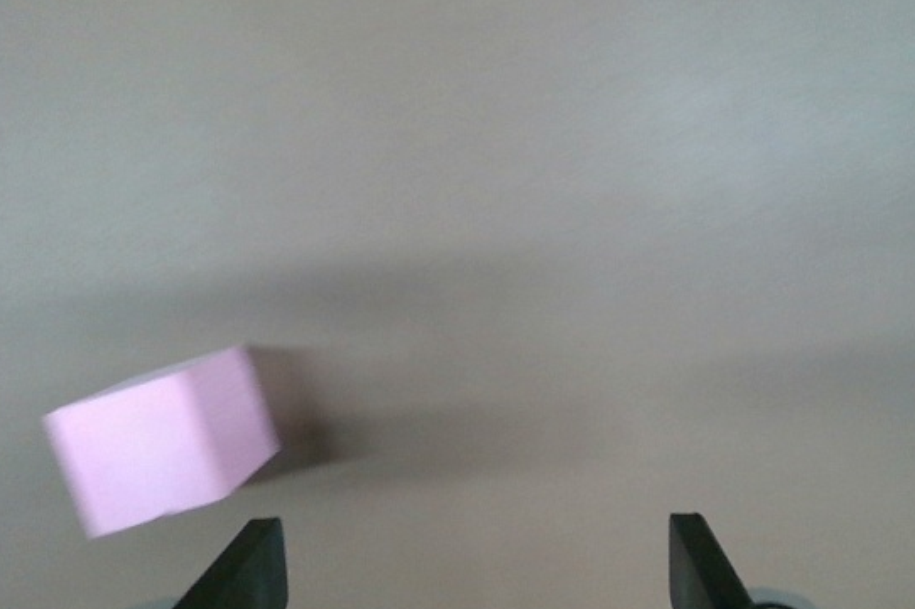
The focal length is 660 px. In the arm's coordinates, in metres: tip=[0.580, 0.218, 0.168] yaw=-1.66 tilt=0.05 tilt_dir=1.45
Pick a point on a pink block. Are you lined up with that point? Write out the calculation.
Pink block: at (171, 439)
Where the gripper would land: (513, 364)
Offset right in the image ~ -0.145 m
Offset up in the image ~ -0.017 m
Image right, in the arm's axes = (cos(yaw), sin(yaw)) = (cos(-1.66), sin(-1.66)) = (-0.089, -0.996)
Image up, in the arm's axes = (-sin(yaw), cos(yaw)) = (0.996, -0.089)
Move = offset right * image right + offset up * image up = -0.145 * (-0.089, -0.996) + (-0.017) * (0.996, -0.089) = (-0.004, 0.146) m
Target = tip + move = (0.580, 0.218) + (-0.004, 0.146) = (0.576, 0.364) m
Distance to move = sqrt((-0.004)**2 + 0.146**2) = 0.146 m
Lined up (within 0.02 m)? 0.146 >= 0.02, so no
